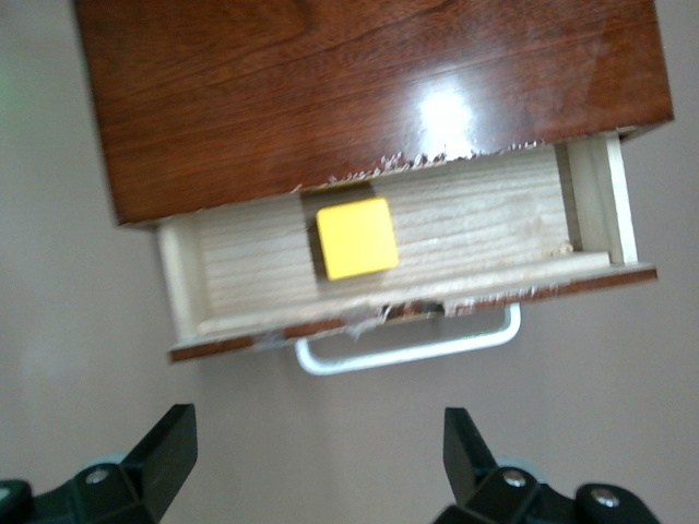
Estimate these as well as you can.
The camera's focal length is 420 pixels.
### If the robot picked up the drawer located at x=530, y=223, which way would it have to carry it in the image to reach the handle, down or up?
Down

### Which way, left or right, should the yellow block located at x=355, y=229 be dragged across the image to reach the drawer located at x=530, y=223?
Right

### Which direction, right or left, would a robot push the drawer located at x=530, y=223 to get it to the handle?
Left

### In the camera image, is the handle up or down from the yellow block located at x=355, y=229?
Down

